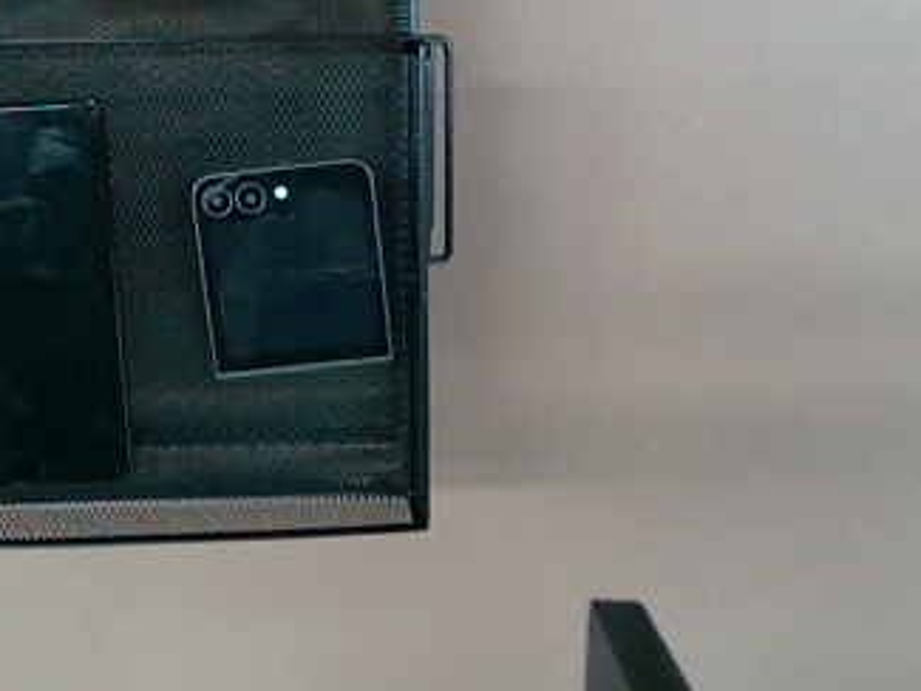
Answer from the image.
| measured fingertip distance to the long slim black phone at [21, 222] (centimeters) | 30 |
